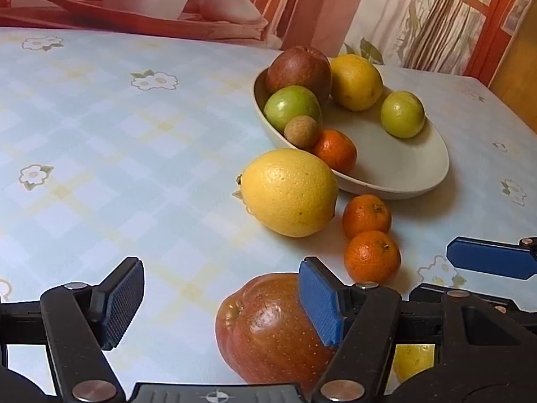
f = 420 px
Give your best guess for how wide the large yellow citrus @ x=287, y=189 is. 2.3 inches.
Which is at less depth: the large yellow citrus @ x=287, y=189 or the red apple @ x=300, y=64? The large yellow citrus.
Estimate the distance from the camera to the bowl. 14.1 inches.
